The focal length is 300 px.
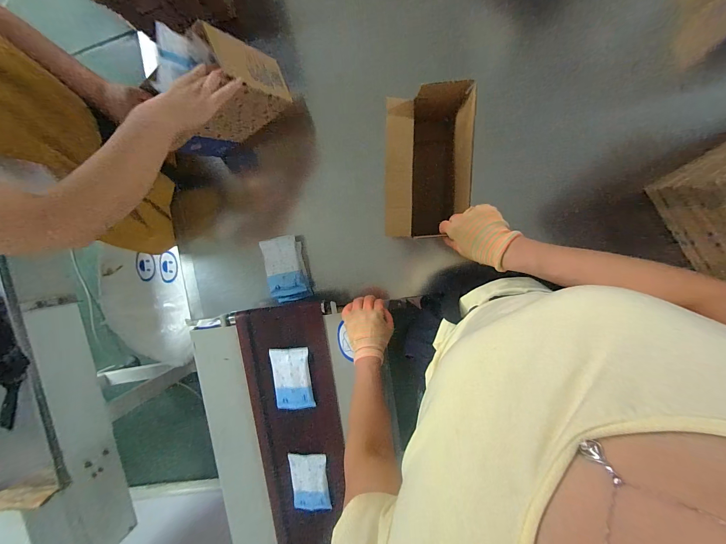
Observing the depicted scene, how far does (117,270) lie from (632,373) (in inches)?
48.82

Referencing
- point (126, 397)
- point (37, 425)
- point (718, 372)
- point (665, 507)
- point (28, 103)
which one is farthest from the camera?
point (126, 397)

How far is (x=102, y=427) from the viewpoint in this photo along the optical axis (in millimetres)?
971

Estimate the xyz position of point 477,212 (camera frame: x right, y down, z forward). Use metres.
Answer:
(0.181, -0.094, 0.482)

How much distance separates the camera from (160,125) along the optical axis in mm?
460

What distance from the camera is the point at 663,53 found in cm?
71.2

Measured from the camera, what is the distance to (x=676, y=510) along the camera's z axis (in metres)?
0.133

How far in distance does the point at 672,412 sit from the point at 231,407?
30.06 inches

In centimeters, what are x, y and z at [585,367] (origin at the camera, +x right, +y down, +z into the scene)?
(14.4, 6.2, 19.7)

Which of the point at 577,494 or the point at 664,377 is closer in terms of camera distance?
the point at 577,494

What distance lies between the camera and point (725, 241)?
20.16 inches

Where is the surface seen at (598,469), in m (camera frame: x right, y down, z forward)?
(0.120, 0.100, 0.155)

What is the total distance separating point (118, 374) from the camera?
4.589 feet

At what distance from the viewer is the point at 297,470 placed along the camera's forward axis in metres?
0.681

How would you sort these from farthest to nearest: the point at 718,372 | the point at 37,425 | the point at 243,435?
the point at 37,425
the point at 243,435
the point at 718,372

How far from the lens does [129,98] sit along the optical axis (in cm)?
54.2

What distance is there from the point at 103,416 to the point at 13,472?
0.204 m

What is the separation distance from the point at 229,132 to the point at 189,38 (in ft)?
0.554

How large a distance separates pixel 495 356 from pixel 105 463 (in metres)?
1.275

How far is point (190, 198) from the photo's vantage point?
30.08 inches

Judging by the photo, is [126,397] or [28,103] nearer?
[28,103]

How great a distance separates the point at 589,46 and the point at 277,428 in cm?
129.6
